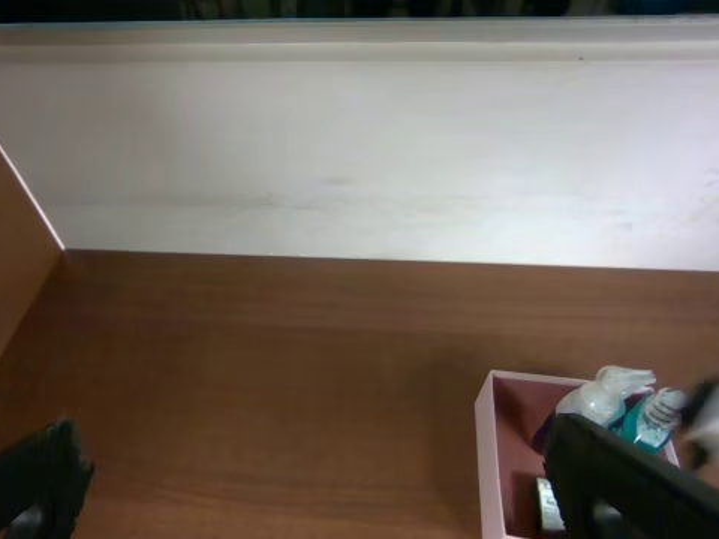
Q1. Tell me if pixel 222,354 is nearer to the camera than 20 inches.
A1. No

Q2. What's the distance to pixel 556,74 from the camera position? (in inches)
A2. Roughly 24.0 inches

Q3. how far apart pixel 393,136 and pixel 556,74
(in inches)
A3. Roughly 8.4 inches

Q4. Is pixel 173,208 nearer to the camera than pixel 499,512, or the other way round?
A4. Pixel 499,512

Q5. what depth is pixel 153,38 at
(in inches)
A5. Roughly 23.1 inches

